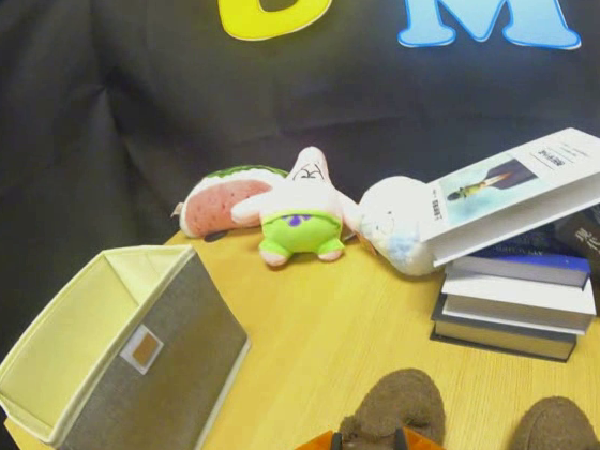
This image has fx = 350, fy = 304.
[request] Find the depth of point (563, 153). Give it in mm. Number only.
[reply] 311
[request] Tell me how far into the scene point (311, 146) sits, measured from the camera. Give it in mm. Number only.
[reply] 776
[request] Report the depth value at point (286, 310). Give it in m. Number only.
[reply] 0.478
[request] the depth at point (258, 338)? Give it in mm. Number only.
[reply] 439
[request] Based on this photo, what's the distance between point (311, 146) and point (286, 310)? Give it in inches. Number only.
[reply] 17.8
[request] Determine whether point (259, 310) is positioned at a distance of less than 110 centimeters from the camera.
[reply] yes
